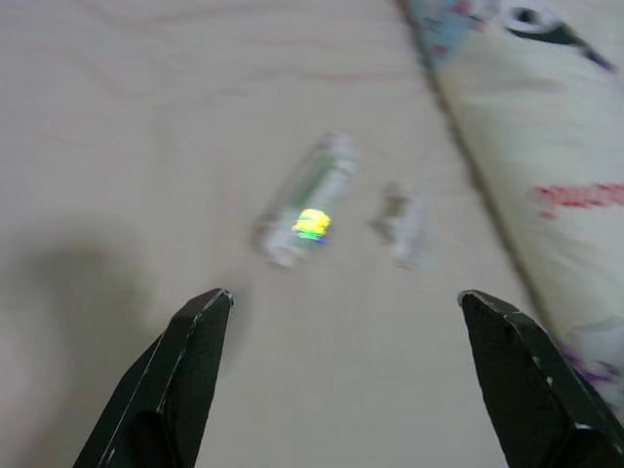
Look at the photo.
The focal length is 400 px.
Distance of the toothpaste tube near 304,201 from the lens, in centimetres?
Approximately 32.9 centimetres.
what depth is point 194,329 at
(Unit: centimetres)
8.7 centimetres or so.
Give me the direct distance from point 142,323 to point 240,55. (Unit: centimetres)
Estimated: 24.3 centimetres.
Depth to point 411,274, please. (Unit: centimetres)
35.5 centimetres or so.
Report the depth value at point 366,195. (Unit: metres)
0.360 metres.
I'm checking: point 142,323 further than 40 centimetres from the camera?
no
